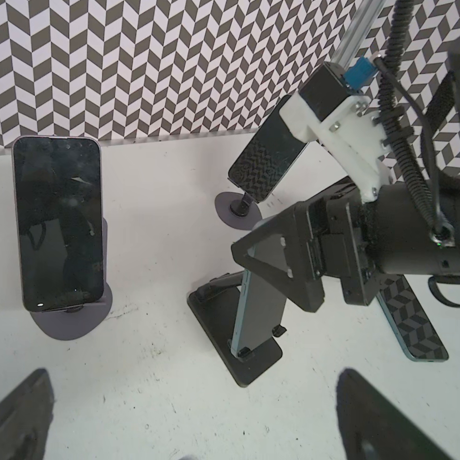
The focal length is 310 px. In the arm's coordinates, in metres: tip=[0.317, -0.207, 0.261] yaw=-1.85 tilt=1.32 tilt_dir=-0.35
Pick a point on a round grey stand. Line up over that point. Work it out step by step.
Round grey stand: at (73, 323)
Where the gripper would land: below the picture
Offset right in the picture ~ -0.058 m
Offset up in the picture ~ 0.141 m
Picture right, in the arm's axes = (cos(yaw), sin(yaw)) = (cos(-1.85), sin(-1.85)) = (-0.276, -0.961)
Picture up, in the arm's axes = (-sin(yaw), cos(yaw)) = (0.961, -0.276)
Move = offset right * picture right + offset up * picture up = -0.058 * (-0.276, -0.961) + 0.141 * (0.961, -0.276) = (0.152, 0.017) m
Target = tip + move = (0.317, -0.207) + (0.152, 0.017) = (0.469, -0.190) m
Distance to move = sqrt(0.152**2 + 0.017**2) = 0.153 m
Lined up to begin with (within 0.02 m)? 0.153 >= 0.02, so no
